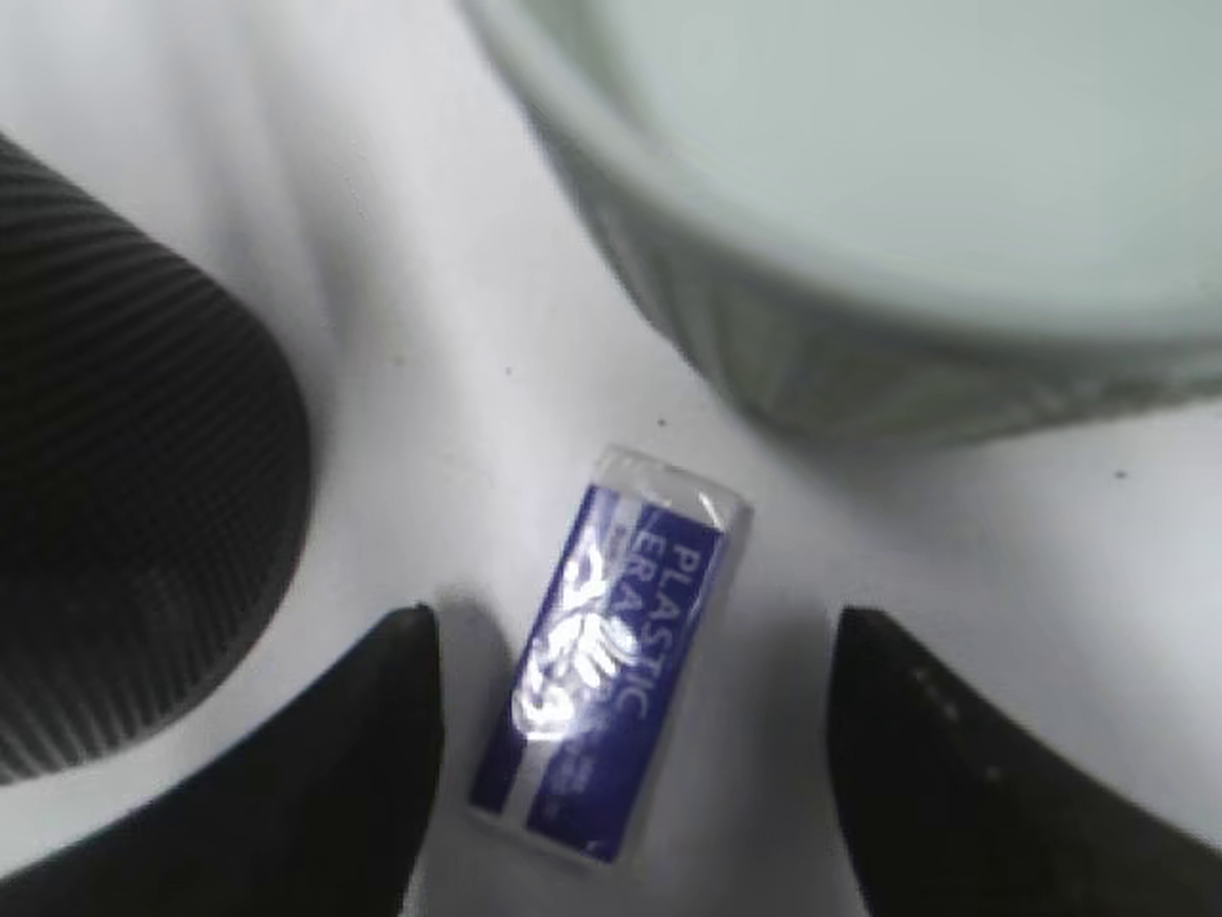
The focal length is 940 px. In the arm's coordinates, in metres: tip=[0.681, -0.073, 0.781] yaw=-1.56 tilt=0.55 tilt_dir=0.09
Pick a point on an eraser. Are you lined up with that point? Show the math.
Eraser: at (611, 684)
Where the gripper would land: (629, 668)
Offset right in the picture: about -0.003 m
Offset up in the picture: about -0.002 m
Picture right, in the arm's axes = (cos(yaw), sin(yaw)) = (cos(-1.56), sin(-1.56)) = (0.011, -1.000)
Picture up, in the arm's axes = (-sin(yaw), cos(yaw)) = (1.000, 0.011)
Move = offset right * picture right + offset up * picture up = -0.003 * (0.011, -1.000) + (-0.002) * (1.000, 0.011) = (-0.002, 0.003) m
New position = tip + move = (0.681, -0.073) + (-0.002, 0.003) = (0.679, -0.070) m
Distance to move = sqrt((-0.002)^2 + 0.003^2) = 0.004 m
Lined up (within 0.02 m)? 0.004 < 0.02, so yes
